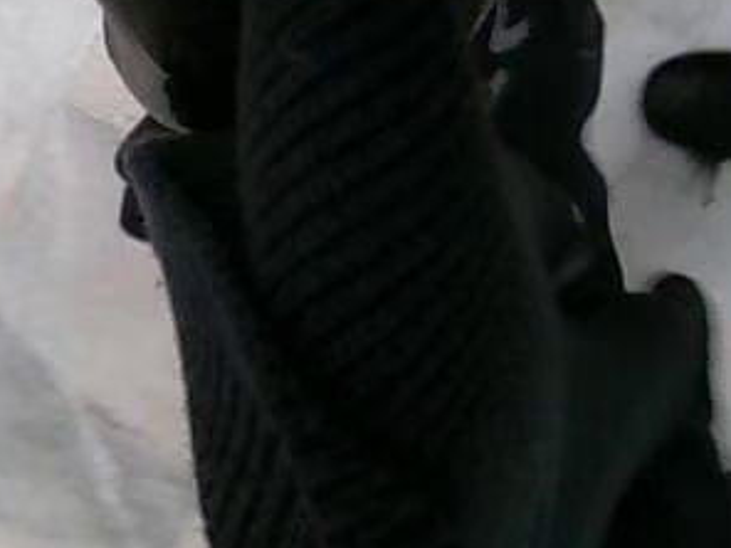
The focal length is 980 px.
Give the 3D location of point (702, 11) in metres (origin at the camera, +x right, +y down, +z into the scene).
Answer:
(0.216, -0.171, 0.666)

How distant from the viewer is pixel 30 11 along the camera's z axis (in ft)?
2.391

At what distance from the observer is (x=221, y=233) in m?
0.064

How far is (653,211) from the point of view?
0.685m

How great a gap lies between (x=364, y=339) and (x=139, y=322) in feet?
2.330

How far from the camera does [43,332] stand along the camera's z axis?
2.482 ft

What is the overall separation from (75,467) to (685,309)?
681 mm

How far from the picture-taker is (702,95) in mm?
649

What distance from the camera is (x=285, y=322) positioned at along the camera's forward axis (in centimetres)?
6.0

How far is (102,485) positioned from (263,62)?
0.755m

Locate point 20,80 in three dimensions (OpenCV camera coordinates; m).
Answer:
(-0.270, -0.152, 0.736)

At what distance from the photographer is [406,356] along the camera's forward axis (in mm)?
60

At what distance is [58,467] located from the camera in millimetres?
767

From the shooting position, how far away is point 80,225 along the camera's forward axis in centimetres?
74.4

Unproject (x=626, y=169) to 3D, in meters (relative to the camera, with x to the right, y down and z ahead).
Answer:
(0.170, -0.071, 0.683)
